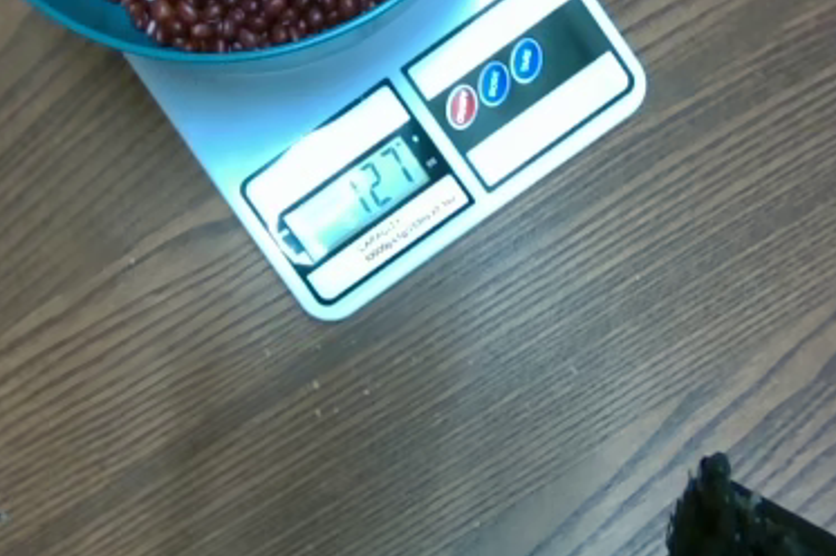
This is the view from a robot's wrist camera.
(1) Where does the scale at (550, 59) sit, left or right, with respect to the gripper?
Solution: right
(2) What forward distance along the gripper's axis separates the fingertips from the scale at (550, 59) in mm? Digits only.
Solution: 198
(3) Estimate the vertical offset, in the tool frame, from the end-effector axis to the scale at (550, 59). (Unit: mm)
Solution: up 18
